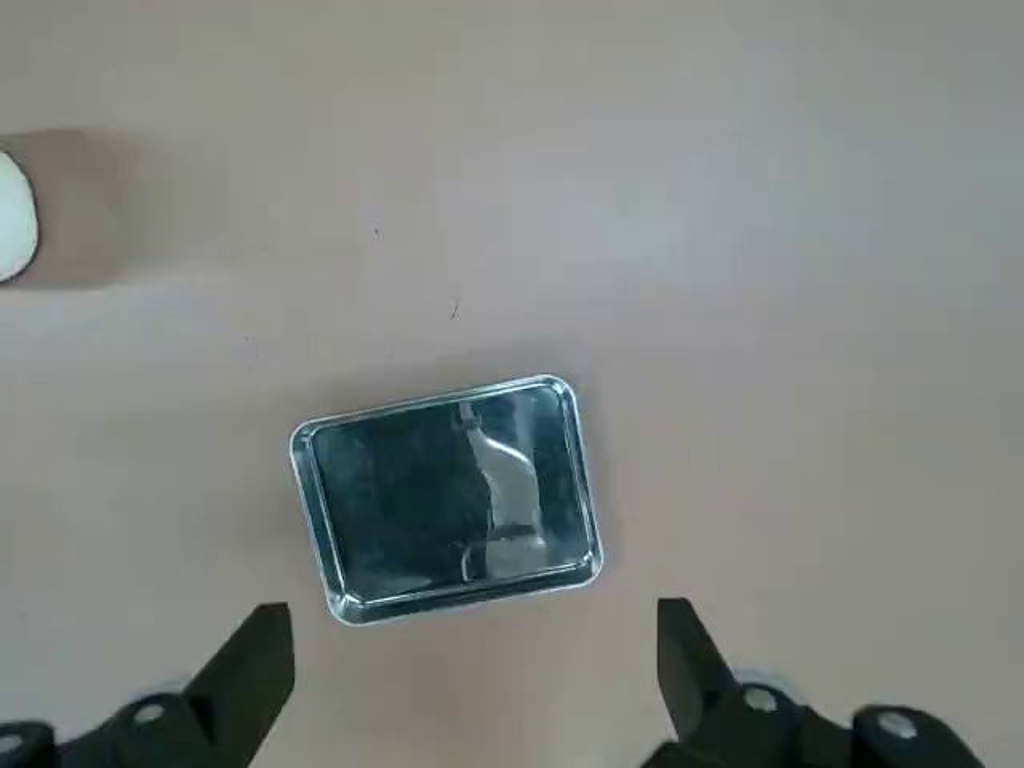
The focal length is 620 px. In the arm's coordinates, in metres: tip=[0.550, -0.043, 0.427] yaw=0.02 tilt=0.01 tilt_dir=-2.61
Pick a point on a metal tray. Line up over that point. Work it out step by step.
Metal tray: pixel (445, 500)
Going straight down, the gripper lands at: (511, 390)
Error right in the picture ≈ -0.063 m
Error up in the picture ≈ -0.105 m
Picture right, in the arm's axes = (cos(yaw), sin(yaw)) = (cos(0.02), sin(0.02)) = (1.000, 0.020)
Picture up, in the arm's axes = (-sin(yaw), cos(yaw)) = (-0.020, 1.000)
Move = error right * picture right + error up * picture up = -0.063 * (1.000, 0.020) + (-0.105) * (-0.020, 1.000) = (-0.061, -0.106) m
New position = tip + move = (0.550, -0.043) + (-0.061, -0.106) = (0.489, -0.149) m
Length of the move = sqrt((-0.061)^2 + (-0.106)^2) = 0.122 m
Already lined up (within 0.02 m)? 0.122 >= 0.02, so no
